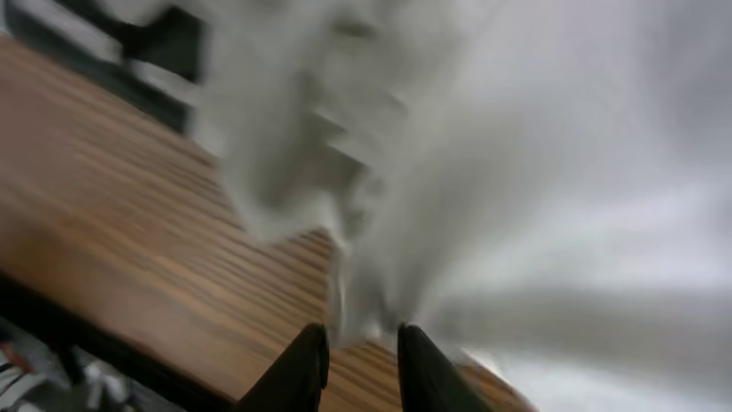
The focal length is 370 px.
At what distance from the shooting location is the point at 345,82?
4.20 inches

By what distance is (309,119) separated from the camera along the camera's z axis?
0.377 ft

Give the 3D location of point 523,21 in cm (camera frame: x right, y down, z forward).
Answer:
(3.7, -4.2, 8.4)

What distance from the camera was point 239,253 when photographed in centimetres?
16.8

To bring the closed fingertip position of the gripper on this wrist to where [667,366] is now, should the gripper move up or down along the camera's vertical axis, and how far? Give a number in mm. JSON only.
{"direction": "down", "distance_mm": 17}

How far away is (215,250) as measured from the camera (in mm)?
173

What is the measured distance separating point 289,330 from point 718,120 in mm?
176

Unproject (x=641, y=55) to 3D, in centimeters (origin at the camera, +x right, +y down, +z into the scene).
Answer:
(6.1, -3.3, 8.0)

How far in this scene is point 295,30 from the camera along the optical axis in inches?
4.00

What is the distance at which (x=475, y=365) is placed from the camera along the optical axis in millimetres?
147

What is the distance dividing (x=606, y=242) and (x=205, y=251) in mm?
162

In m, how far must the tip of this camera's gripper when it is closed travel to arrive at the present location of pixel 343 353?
0.093

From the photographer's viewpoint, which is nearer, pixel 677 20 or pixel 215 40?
pixel 677 20

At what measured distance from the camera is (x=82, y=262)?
230 millimetres

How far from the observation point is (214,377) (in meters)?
0.250

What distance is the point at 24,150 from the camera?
7.34 inches

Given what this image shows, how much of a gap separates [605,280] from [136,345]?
29.7 cm

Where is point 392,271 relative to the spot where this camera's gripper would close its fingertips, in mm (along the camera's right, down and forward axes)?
(11, -11, 38)

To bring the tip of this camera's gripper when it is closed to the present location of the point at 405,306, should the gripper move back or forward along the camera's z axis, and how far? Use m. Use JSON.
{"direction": "forward", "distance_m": 0.044}

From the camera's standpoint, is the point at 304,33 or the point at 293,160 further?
the point at 293,160

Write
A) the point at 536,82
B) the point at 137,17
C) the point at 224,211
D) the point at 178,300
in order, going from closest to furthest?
1. the point at 536,82
2. the point at 137,17
3. the point at 224,211
4. the point at 178,300

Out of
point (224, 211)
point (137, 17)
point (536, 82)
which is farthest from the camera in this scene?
point (224, 211)

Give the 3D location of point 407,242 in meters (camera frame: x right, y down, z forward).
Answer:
(0.015, 0.013, 0.127)

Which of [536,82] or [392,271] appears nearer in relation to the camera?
[536,82]

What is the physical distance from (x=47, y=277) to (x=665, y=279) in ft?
1.146

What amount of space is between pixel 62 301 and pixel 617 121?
35.5cm

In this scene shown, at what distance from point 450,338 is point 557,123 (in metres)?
0.088
